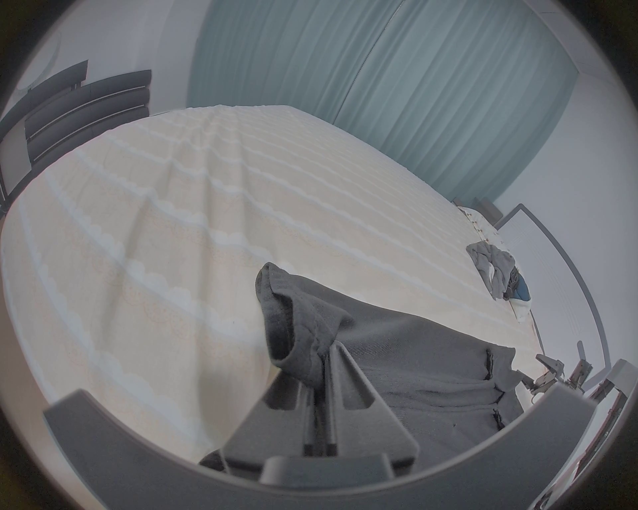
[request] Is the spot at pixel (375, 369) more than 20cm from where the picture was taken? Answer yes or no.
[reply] no
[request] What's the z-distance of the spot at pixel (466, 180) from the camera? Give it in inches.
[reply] Its depth is about 47.5in.
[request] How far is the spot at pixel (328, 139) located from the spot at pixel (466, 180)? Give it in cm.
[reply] It comes to 147.3cm.
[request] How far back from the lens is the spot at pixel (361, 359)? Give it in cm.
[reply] Somewhere near 13.6cm.
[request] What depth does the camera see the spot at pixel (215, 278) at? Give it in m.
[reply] The spot at pixel (215, 278) sits about 0.135m away.
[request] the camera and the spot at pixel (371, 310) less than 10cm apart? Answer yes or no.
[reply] no
